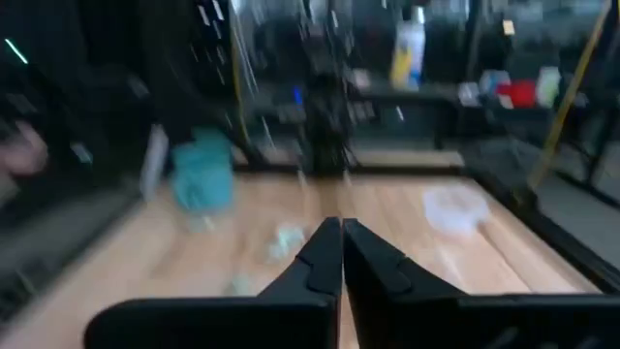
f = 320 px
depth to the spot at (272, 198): 25.8 inches
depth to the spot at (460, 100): 97.1 inches
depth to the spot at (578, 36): 129.7 inches
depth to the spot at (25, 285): 14.3 inches
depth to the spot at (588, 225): 89.6 inches
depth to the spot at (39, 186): 26.1 inches
